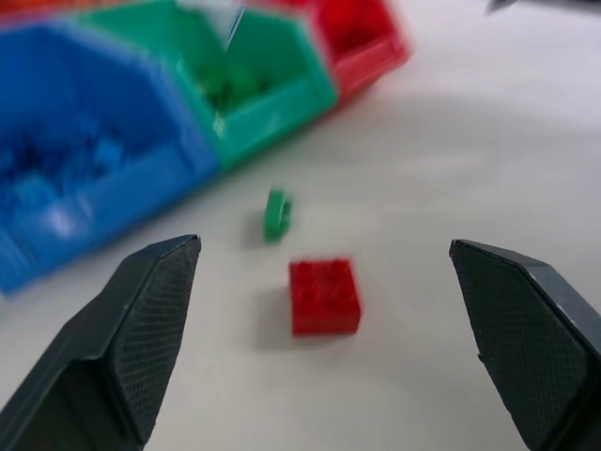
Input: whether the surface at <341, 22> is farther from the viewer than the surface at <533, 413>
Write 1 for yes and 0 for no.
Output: 1
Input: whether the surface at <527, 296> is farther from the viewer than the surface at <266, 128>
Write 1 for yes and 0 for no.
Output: 0
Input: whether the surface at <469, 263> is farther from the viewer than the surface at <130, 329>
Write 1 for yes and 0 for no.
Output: 1
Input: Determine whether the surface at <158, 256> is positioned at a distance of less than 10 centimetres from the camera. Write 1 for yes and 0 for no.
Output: 1
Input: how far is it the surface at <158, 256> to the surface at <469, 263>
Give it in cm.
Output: 7.5 centimetres
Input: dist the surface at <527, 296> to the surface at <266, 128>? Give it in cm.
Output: 20.3 centimetres
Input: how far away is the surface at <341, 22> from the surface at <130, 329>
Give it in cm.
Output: 39.9 centimetres
